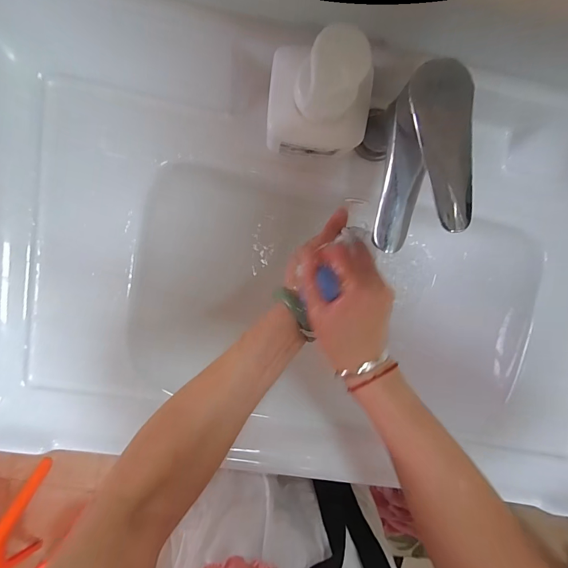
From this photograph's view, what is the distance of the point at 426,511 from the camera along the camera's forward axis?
0.931 ft

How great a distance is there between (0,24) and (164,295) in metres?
0.297

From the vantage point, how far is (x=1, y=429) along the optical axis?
39.1cm

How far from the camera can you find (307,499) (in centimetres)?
49.3

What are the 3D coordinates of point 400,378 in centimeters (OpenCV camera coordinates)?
(10.7, 8.7, 33.3)

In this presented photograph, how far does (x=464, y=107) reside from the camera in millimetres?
241

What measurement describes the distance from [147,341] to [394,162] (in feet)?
1.118

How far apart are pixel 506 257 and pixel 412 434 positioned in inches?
11.47

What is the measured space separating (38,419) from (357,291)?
0.383 m

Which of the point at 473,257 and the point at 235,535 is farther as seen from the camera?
the point at 473,257

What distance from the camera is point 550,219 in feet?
1.517

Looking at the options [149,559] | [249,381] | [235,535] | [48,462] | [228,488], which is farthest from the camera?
[48,462]

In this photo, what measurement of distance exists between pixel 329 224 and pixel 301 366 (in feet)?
0.658

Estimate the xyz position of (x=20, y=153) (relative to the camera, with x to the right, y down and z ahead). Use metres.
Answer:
(-0.268, -0.133, 0.367)

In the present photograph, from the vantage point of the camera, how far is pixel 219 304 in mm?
495

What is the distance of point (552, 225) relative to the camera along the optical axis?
1.544 feet

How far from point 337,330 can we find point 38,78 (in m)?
0.381

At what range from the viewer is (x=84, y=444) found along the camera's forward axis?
1.366 feet

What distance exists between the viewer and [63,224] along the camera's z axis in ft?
1.324

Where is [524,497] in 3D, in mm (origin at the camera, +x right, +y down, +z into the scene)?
(313, 278, 469)

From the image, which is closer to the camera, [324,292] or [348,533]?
[324,292]

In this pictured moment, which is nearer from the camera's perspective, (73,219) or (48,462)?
(73,219)

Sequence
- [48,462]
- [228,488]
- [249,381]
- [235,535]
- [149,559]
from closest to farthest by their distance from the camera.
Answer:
[149,559], [249,381], [235,535], [228,488], [48,462]
